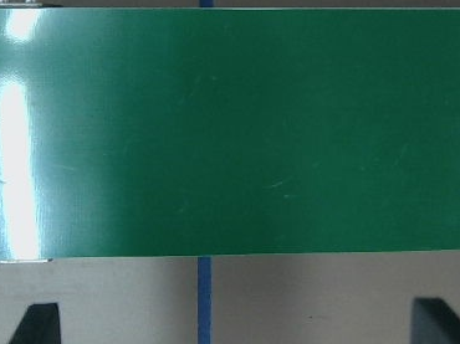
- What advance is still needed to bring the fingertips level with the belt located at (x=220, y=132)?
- 19.0 centimetres
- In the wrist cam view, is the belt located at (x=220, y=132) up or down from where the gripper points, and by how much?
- up: 2.3 centimetres
